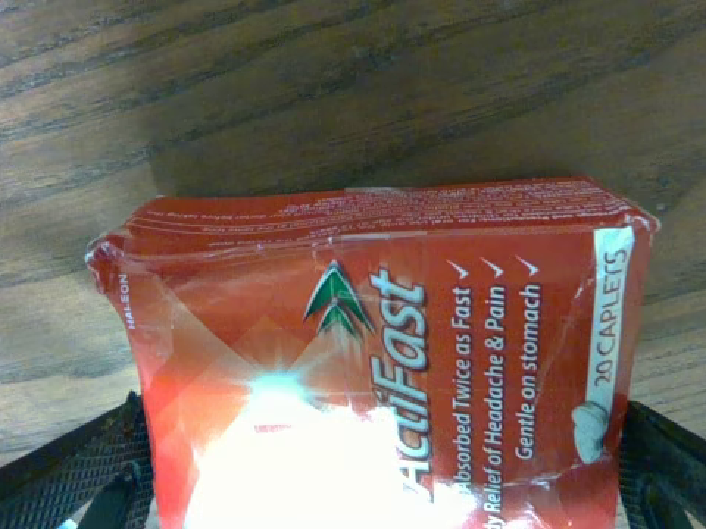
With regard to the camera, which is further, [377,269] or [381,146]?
[381,146]

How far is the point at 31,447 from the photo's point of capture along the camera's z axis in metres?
0.131

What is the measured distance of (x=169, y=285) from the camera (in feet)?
0.251

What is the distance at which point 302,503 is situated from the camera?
8.5cm

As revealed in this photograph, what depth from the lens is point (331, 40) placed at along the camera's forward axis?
0.090 meters

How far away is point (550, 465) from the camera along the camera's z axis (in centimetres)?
8.0

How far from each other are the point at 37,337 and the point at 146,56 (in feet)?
0.235

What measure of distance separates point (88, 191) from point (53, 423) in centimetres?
6.4

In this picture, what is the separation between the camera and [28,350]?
0.394 feet

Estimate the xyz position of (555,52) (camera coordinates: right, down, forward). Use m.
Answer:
(0.038, -0.040, 0.087)

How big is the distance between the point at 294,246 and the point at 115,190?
0.052m

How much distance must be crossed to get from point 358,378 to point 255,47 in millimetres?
64

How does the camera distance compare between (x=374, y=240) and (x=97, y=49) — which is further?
(x=97, y=49)

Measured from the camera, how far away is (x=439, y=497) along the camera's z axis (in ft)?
0.271

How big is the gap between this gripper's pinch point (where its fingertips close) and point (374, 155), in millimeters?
57

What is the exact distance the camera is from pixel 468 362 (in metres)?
0.076

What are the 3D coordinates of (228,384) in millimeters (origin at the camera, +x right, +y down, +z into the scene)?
(-20, 20, 80)

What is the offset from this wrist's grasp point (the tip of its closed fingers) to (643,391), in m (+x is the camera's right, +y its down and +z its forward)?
(0.064, -0.003, 0.017)

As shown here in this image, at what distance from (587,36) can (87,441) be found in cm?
11.1

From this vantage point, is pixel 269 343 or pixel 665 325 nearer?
pixel 269 343

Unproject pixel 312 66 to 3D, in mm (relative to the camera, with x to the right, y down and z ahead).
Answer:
(-8, -38, 92)

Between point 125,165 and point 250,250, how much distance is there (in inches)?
1.75

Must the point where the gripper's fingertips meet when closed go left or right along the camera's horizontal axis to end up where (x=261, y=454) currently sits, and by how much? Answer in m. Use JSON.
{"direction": "left", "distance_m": 0.022}

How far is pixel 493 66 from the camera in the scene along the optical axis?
0.089 metres

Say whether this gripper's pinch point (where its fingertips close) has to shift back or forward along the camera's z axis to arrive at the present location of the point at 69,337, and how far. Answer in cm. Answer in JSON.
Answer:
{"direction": "forward", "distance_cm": 2.3}
